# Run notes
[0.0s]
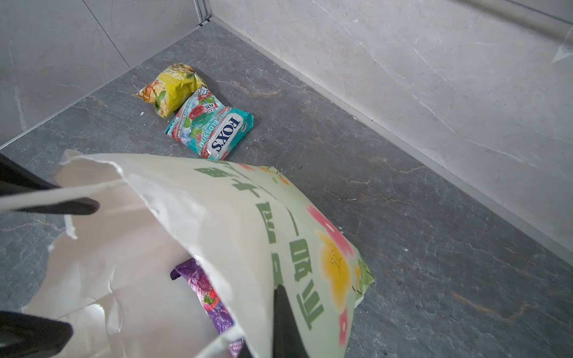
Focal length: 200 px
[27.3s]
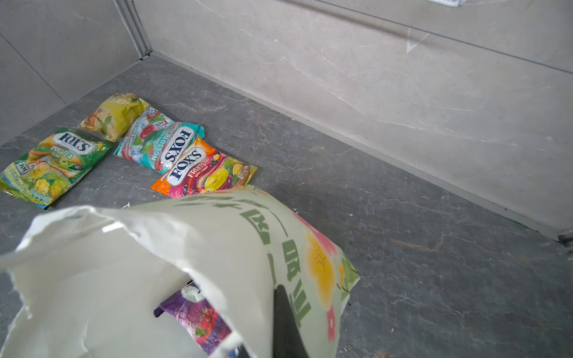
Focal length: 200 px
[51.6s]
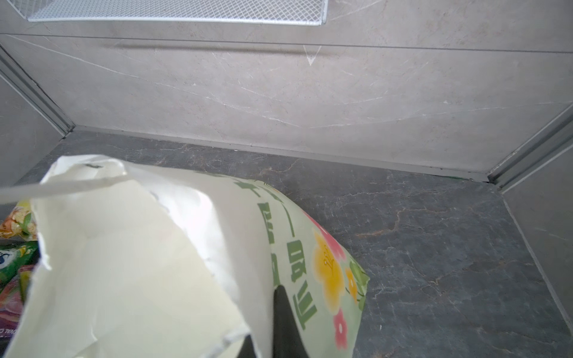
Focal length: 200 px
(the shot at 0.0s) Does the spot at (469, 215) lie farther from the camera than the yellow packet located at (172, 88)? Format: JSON {"answer": false}
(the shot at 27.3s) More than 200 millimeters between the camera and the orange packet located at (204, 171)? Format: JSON {"answer": true}
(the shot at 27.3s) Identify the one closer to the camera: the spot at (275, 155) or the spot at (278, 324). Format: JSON {"answer": "spot at (278, 324)"}
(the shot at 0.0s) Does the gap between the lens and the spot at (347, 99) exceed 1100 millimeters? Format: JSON {"answer": false}
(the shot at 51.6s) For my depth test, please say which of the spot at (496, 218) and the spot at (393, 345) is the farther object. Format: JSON {"answer": "spot at (496, 218)"}
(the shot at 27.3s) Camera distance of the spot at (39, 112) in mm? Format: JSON {"answer_mm": 535}
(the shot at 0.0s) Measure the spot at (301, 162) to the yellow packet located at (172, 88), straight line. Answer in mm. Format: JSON {"answer_mm": 303}
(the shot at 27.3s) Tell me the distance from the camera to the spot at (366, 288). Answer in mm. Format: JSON {"answer_mm": 326}
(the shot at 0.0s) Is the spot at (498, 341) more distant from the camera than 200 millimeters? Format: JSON {"answer": true}
